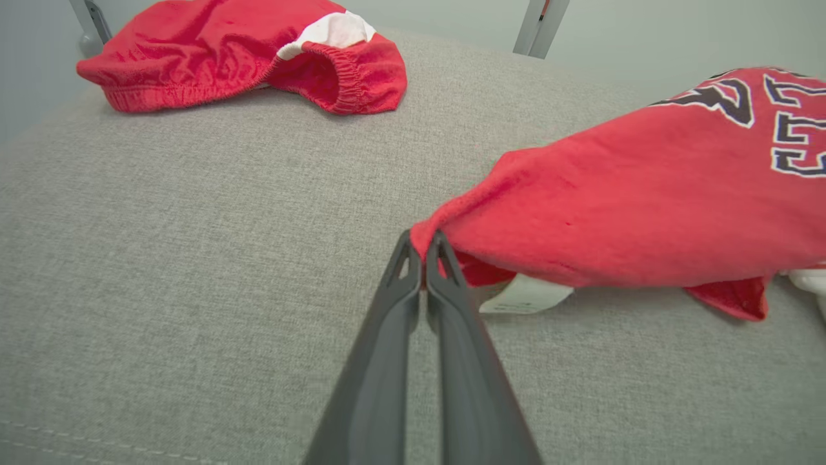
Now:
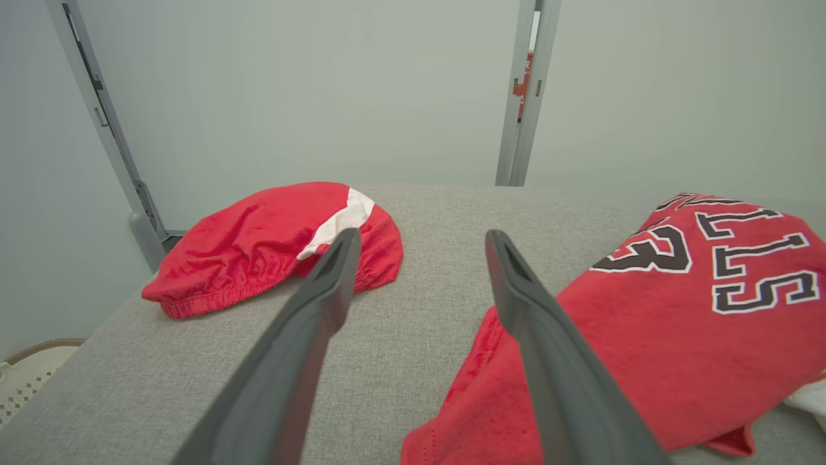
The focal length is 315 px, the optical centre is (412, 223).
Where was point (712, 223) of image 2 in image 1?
[779, 90]
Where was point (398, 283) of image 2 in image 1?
[399, 114]
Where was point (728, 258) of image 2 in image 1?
[790, 126]
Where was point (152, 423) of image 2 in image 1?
[89, 210]
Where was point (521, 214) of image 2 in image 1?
[546, 76]
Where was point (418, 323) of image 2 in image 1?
[420, 152]
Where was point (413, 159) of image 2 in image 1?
[422, 20]
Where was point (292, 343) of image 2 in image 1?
on the gripper
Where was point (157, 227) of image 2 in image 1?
hidden
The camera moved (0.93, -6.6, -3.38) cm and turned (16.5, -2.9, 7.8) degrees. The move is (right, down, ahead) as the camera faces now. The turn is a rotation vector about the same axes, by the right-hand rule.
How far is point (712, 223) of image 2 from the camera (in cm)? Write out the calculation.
Same point in image 1: (779, 90)
Lens distortion: too large to triangulate
Depth ≈ 24.1 cm
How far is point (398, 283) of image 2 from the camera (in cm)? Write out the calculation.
Same point in image 1: (399, 114)
Lens distortion: small
With the camera's turn undone = (399, 114) rotated by (-16.5, 2.9, -7.8) degrees = (407, 210)
Parallax in y = 210 − 283 = -73 px
Pixels from centre = 210 − 223 = -13 px
Depth = (focal length × move down − pixels from centre × move ahead) / parallax = (315 × (-6.6) − (-13) × (-3.38)) / (-73) = (-2079 − 43.94) / (-73) = -2122.94 / (-73) = 29.1 cm
